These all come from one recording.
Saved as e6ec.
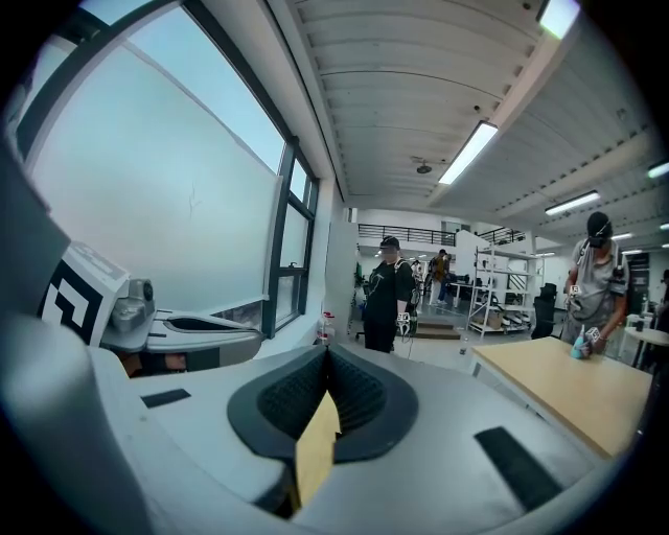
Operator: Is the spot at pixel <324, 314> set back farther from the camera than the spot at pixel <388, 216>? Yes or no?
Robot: no
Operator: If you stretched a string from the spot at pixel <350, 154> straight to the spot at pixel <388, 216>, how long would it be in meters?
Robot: 3.07 m
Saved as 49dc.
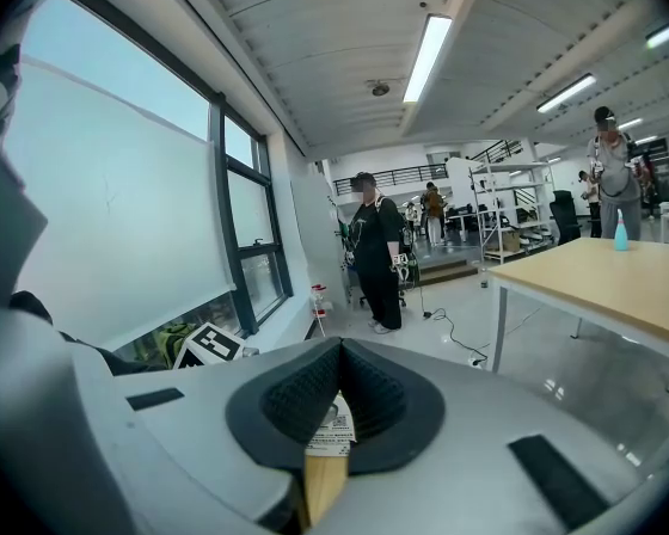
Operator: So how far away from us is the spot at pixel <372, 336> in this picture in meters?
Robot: 1.68 m
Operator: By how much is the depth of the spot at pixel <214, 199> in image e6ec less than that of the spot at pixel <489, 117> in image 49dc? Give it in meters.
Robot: 1.22 m
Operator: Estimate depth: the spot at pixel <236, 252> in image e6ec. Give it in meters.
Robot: 1.05 m
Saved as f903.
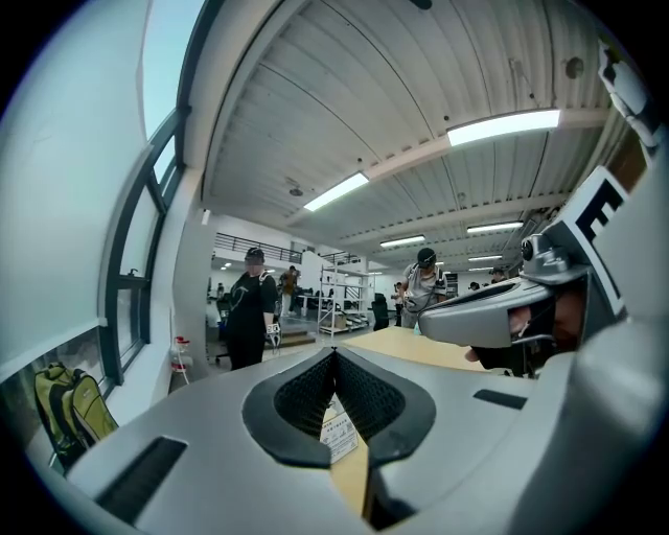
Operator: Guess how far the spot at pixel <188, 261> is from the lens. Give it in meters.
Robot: 1.43 m
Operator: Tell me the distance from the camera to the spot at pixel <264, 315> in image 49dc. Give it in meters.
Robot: 1.63 m
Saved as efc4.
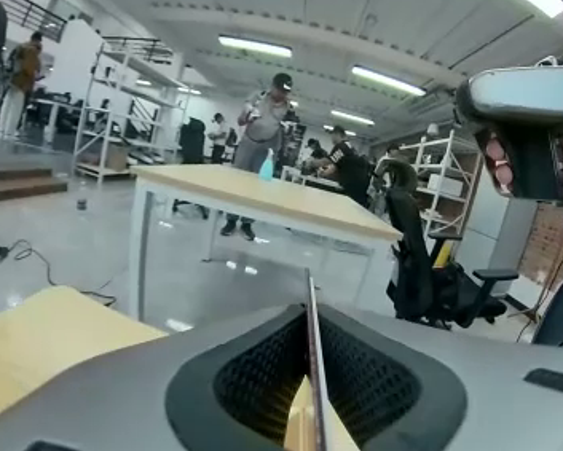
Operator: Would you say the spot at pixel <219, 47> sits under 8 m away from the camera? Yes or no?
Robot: yes
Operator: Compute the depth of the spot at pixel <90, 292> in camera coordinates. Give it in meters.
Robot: 1.09 m
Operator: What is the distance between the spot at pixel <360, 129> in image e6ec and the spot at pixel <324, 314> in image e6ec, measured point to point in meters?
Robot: 2.41 m
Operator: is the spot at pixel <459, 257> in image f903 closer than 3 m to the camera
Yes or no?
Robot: no
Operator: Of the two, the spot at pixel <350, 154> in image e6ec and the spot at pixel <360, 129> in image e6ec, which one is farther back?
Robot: the spot at pixel <350, 154> in image e6ec
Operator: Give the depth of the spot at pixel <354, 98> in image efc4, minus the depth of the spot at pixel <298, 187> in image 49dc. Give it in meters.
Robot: 2.26 m
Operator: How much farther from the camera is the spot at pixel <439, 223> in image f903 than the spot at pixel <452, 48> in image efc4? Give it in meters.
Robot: 0.81 m
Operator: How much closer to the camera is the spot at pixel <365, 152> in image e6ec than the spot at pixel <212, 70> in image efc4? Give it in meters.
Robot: 2.19 m
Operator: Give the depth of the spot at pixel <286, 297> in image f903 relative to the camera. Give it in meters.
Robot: 4.54 m
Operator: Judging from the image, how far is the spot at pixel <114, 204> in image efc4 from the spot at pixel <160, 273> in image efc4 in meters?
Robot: 1.33 m
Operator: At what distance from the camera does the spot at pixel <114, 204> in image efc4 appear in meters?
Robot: 2.28 m
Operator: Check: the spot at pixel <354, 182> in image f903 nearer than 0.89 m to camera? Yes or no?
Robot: no
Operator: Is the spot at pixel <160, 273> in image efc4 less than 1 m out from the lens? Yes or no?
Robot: no
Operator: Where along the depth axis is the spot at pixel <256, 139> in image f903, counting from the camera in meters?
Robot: 1.44 m
